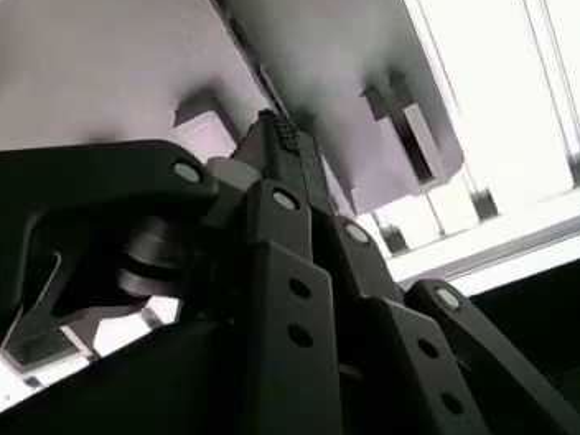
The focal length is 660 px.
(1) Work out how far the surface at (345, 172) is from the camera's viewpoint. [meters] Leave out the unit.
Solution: 0.261
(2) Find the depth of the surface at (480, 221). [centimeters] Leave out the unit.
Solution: 28.7
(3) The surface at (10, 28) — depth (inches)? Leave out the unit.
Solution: 8.7
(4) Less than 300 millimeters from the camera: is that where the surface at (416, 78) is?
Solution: Yes.
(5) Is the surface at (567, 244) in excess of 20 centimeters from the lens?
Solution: Yes.
